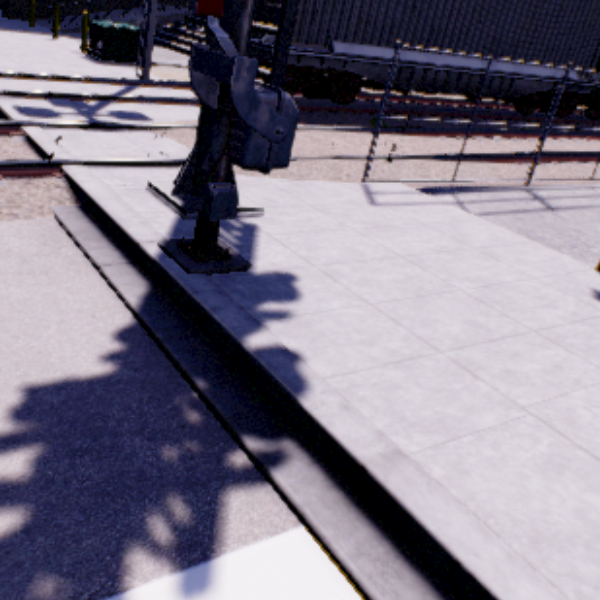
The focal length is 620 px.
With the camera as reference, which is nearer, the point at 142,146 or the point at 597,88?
the point at 142,146

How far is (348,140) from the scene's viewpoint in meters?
12.4

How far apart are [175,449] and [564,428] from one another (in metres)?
2.69

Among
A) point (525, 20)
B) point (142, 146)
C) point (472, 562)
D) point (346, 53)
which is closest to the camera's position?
point (472, 562)

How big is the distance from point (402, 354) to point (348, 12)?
39.2 ft

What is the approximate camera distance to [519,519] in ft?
12.4

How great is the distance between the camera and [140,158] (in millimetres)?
8744

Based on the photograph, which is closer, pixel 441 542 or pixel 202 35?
pixel 441 542

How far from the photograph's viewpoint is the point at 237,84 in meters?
4.90

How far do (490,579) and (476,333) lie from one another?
9.19ft

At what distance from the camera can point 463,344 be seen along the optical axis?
18.2ft

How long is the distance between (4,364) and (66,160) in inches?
166

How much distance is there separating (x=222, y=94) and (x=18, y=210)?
299 cm

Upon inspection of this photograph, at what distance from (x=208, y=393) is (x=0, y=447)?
144 centimetres

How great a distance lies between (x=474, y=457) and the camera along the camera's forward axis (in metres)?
4.19

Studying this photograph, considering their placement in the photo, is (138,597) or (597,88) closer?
(138,597)

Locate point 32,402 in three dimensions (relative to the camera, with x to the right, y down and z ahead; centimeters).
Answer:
(-179, 68, 397)

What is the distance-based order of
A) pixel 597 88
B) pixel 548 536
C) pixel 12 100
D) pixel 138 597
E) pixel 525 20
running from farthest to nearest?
pixel 597 88
pixel 525 20
pixel 12 100
pixel 548 536
pixel 138 597

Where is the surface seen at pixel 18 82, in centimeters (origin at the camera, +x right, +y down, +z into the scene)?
(-605, -468, 1221)

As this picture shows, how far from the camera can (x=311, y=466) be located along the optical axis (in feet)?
13.2

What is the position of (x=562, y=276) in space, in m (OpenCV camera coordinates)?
(2.90, -0.31, 7.68)

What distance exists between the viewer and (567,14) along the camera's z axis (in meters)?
19.4

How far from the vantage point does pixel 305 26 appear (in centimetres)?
1409
